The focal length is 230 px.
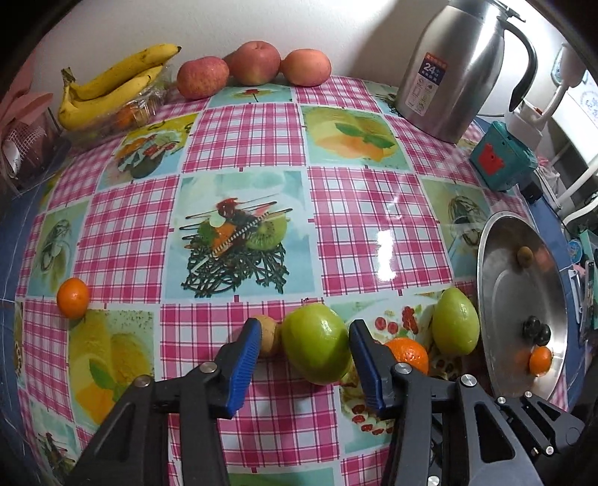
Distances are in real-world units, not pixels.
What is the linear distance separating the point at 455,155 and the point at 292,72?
26.3 cm

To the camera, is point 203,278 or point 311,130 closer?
point 203,278

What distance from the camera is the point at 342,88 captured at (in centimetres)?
28.4

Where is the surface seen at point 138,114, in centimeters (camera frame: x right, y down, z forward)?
(-22.3, -20.2, 20.2)

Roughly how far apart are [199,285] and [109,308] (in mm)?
91

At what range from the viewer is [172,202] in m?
0.18

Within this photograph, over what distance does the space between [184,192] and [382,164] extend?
0.20 m

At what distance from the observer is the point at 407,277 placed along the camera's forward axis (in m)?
0.17

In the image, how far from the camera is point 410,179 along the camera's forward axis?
0.22 meters

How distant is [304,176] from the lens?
200mm

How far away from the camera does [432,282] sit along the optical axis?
0.17 m

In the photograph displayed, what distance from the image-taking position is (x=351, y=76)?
0.31 meters

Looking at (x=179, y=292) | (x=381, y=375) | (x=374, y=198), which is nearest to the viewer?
(x=381, y=375)

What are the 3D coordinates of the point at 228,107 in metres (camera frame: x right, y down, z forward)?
(-0.096, -0.202, 0.236)

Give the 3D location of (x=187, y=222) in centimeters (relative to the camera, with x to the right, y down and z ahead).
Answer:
(-9.7, -3.4, 17.3)

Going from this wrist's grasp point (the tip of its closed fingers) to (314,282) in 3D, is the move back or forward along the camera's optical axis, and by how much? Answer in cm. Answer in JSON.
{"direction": "forward", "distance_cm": 3.5}

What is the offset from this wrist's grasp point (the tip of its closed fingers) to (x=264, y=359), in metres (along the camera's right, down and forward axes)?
(-0.026, 0.029, 0.012)

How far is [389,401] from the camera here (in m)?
0.06

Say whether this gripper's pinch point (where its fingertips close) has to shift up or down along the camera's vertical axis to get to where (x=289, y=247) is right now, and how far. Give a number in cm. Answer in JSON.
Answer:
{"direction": "up", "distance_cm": 4.7}

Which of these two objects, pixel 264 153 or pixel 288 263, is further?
pixel 264 153

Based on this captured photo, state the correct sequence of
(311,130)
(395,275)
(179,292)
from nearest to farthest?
(179,292) → (395,275) → (311,130)

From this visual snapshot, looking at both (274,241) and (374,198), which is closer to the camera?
(274,241)

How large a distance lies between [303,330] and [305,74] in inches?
13.08

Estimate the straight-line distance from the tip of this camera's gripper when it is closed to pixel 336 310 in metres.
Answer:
0.04

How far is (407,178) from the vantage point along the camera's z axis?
216mm

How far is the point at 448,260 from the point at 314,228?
130 millimetres

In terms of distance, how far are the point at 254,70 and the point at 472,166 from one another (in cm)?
34.8
